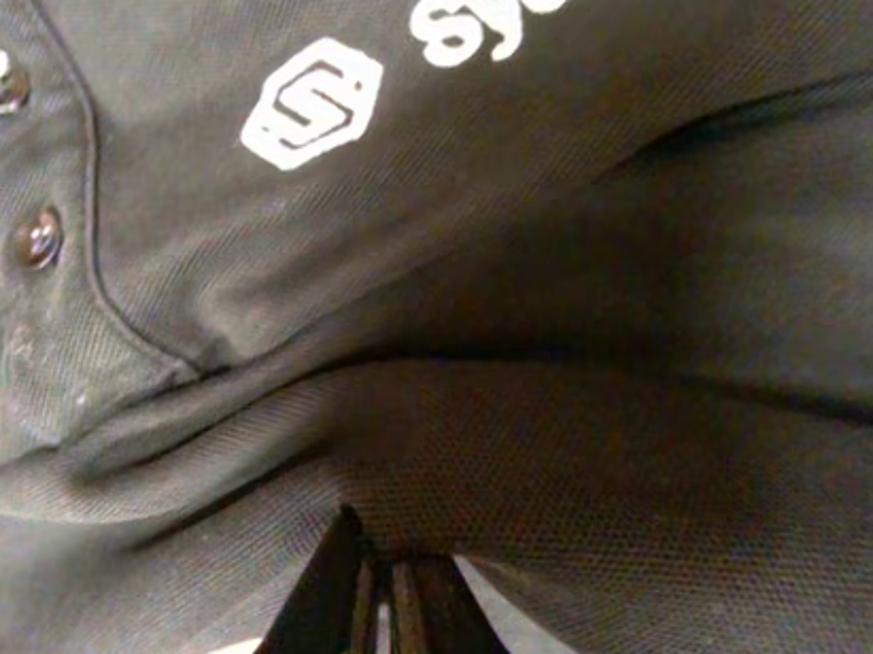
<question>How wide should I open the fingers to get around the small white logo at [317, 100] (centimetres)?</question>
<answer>It measures about 2cm.</answer>
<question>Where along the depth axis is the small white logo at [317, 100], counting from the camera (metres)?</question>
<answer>I'd estimate 0.11m.</answer>
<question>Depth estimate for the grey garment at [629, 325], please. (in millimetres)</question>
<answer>Depth: 108mm.</answer>
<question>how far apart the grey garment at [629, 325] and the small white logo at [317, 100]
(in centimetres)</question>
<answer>Close to 6cm.</answer>
